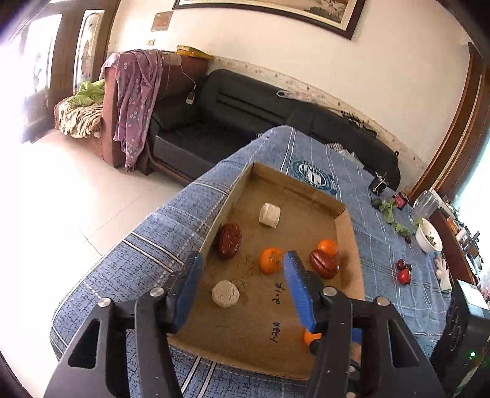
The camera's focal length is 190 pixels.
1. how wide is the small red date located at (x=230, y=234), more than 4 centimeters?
no
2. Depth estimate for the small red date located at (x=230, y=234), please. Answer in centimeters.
About 21.2 centimeters.
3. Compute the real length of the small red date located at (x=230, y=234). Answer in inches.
It's about 1.6 inches long.
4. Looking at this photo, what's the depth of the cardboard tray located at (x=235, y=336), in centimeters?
15.1 centimeters from the camera.
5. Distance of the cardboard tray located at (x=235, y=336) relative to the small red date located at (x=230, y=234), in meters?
roughly 0.113 meters
